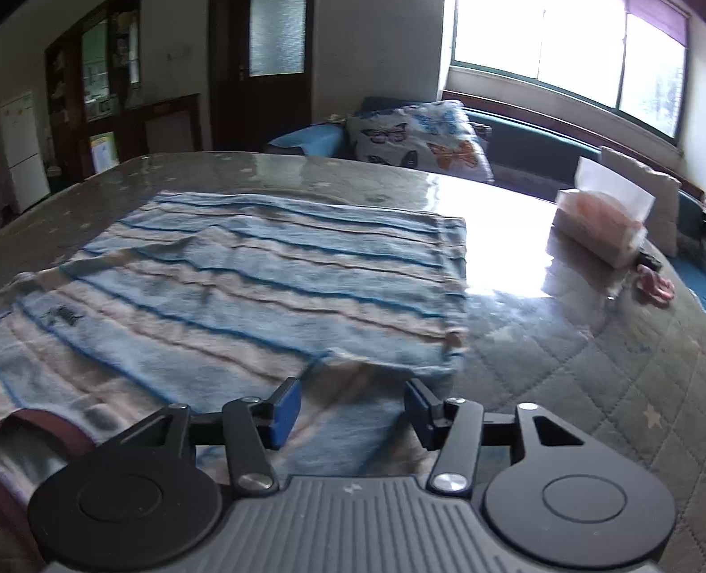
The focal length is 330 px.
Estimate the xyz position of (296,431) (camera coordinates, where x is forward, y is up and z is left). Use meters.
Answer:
(0.155, -0.073, 0.029)

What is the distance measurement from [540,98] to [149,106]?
275.9 centimetres

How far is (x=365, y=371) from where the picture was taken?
0.181 metres

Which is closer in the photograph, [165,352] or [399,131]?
[165,352]

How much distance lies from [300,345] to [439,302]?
4.23 inches

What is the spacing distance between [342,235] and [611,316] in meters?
0.286

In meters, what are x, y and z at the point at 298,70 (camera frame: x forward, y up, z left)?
(2.049, 1.597, 0.397)

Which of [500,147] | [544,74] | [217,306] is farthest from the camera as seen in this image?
[544,74]

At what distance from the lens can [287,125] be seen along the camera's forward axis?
2.165m

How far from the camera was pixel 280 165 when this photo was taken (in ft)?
1.796

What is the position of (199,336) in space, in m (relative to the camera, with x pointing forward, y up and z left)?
(0.210, -0.033, 0.105)

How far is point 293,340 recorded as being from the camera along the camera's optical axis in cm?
21.0

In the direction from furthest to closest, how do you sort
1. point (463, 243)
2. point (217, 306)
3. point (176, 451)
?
point (463, 243) > point (217, 306) > point (176, 451)

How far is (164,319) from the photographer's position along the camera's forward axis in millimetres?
221

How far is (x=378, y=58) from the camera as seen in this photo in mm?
1634

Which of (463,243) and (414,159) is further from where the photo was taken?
(414,159)

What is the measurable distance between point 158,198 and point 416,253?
1.216 feet

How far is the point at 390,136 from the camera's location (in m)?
1.436

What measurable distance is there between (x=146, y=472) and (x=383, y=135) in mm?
1594

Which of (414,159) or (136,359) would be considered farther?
(414,159)

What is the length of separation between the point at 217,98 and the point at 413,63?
1.486 m

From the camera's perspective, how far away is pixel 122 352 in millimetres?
187

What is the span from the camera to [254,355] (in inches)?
7.74
